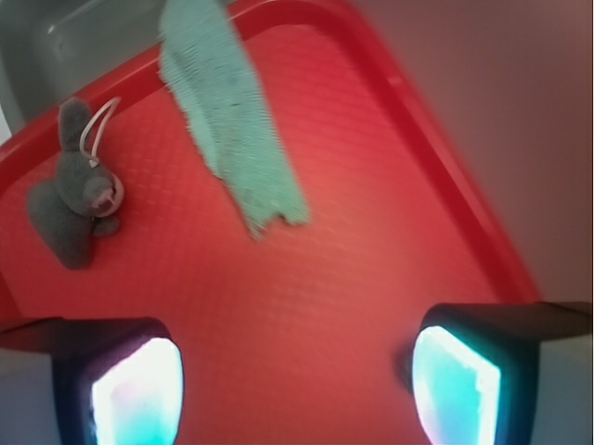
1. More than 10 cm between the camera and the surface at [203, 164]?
yep
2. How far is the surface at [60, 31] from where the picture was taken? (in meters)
roughly 0.232 m
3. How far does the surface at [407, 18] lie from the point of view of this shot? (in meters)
roughly 0.208 m
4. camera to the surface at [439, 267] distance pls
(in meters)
roughly 0.196 m
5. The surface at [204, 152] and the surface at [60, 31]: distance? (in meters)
roughly 0.187 m
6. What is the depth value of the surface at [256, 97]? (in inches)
roughly 7.0 in
